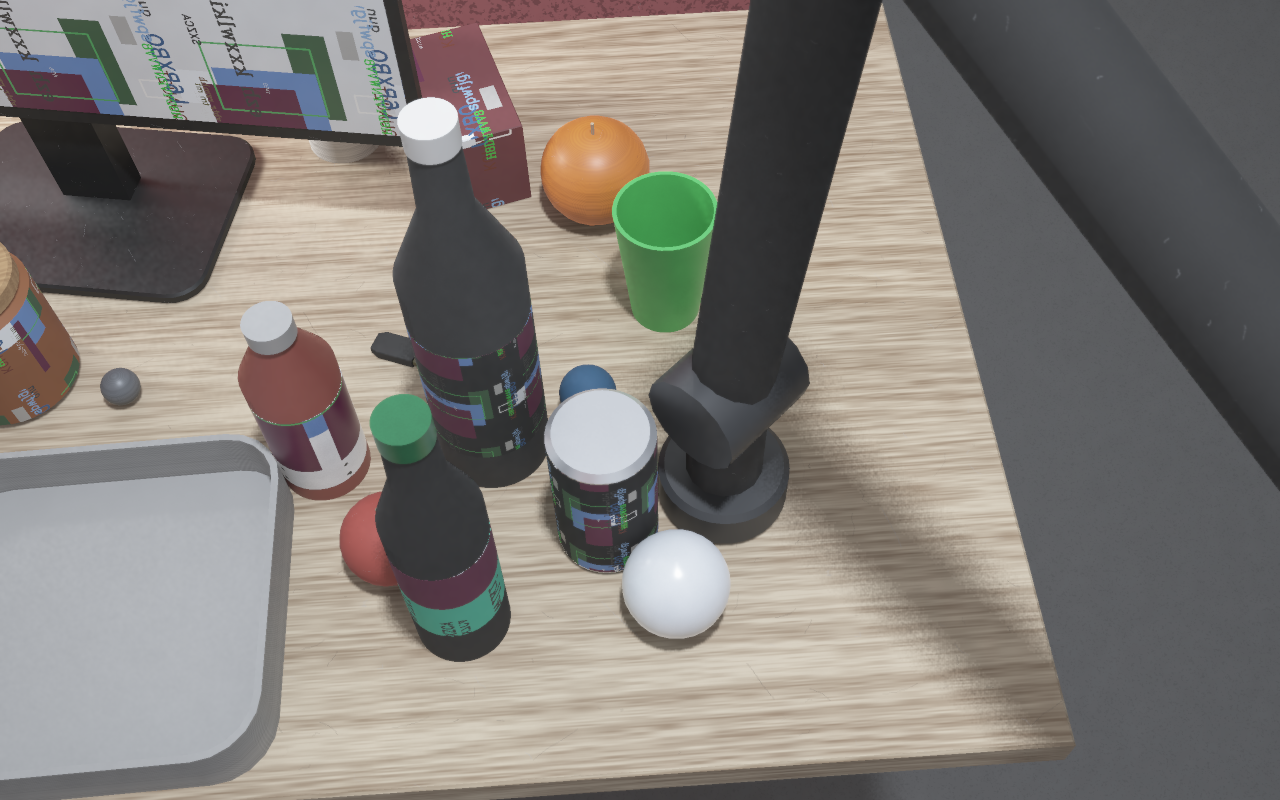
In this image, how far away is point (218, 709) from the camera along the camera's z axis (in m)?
0.772

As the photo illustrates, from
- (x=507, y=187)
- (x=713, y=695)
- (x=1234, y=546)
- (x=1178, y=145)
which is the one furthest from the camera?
(x=1234, y=546)

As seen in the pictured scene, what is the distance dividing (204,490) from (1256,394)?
2.195 feet

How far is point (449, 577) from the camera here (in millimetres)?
695

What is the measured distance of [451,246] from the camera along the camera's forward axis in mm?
680

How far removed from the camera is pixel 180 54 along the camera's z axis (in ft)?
2.785

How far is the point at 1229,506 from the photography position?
1.905m

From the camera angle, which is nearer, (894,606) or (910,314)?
(894,606)

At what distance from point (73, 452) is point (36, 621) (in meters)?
0.110

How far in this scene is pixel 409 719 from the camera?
2.525ft

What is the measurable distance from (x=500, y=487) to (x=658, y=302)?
17.1 cm

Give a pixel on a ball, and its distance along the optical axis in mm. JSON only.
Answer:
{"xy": [120, 386], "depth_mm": 882}

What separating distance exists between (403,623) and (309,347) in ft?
0.606

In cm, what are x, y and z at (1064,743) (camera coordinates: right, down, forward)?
(25.2, 20.4, 75.5)

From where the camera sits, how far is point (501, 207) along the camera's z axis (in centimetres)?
100.1

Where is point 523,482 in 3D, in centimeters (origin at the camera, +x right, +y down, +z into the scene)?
(-7.9, 5.6, 86.1)

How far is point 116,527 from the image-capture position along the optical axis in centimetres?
84.4

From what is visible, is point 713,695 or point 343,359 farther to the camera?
point 343,359
